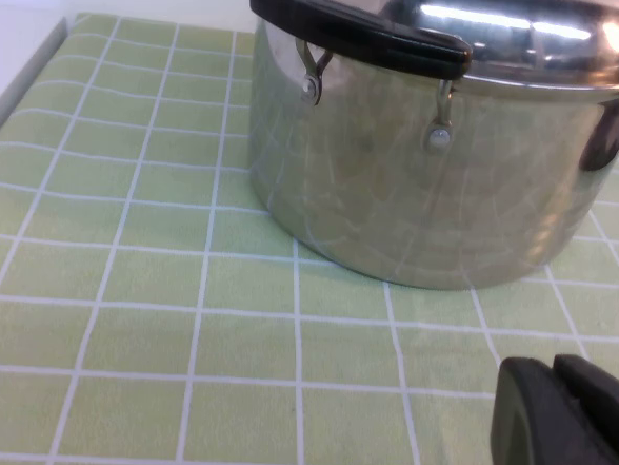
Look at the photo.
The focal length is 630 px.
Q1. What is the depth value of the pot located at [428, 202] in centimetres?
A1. 30.1

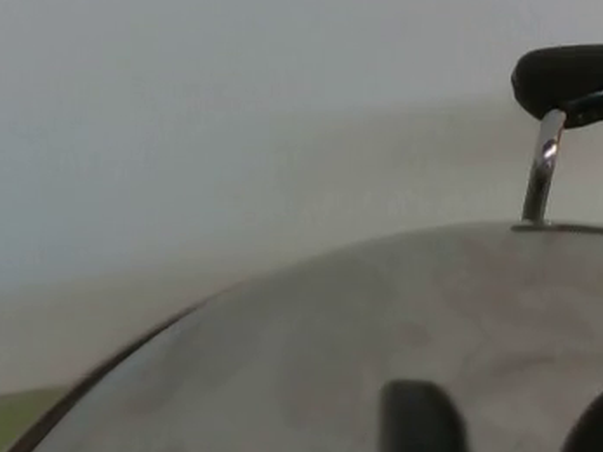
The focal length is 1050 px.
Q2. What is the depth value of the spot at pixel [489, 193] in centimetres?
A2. 38.7

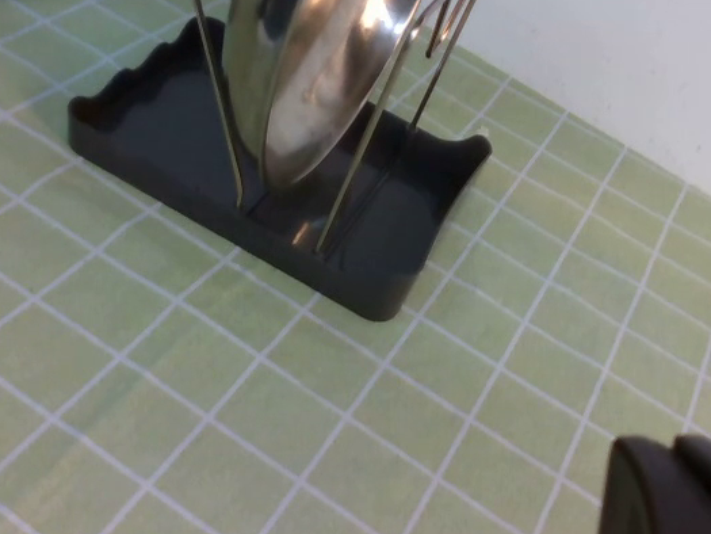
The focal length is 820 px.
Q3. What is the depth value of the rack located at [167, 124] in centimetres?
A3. 46.2

